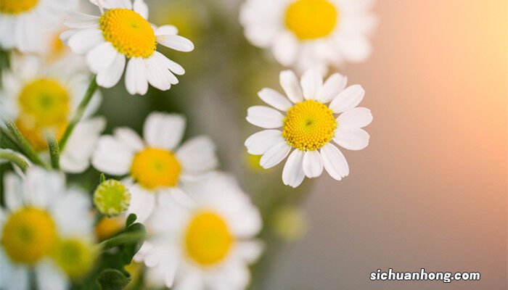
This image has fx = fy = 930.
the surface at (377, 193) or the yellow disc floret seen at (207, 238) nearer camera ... The yellow disc floret seen at (207, 238).
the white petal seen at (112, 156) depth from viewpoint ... 163 millimetres.
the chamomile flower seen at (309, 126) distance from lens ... 152 millimetres.
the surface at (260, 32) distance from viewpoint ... 195 millimetres.
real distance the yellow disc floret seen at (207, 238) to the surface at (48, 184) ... 32 millimetres.
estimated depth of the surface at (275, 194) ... 196 millimetres.
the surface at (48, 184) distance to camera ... 131 millimetres.
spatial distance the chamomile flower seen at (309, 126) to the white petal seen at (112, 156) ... 36 millimetres.
